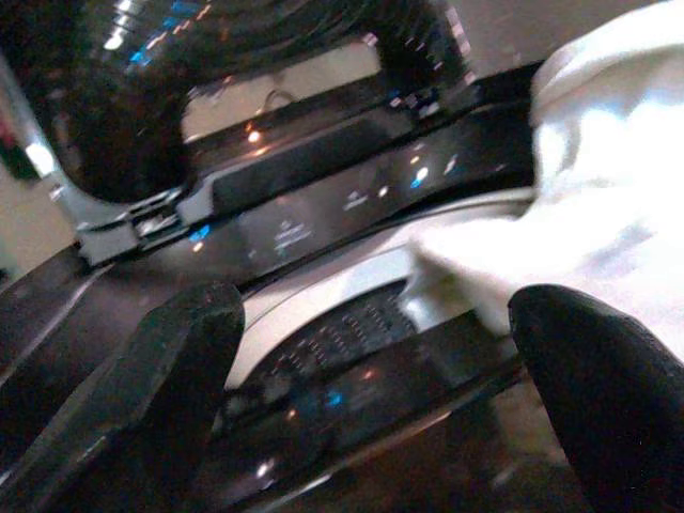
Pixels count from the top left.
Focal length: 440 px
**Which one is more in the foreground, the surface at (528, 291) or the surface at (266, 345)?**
The surface at (528, 291).

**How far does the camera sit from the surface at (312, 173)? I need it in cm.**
49 cm.

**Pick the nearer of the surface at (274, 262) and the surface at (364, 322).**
The surface at (274, 262).

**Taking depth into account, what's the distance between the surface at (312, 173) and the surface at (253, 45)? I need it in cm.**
15 cm.

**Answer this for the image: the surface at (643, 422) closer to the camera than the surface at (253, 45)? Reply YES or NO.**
YES.

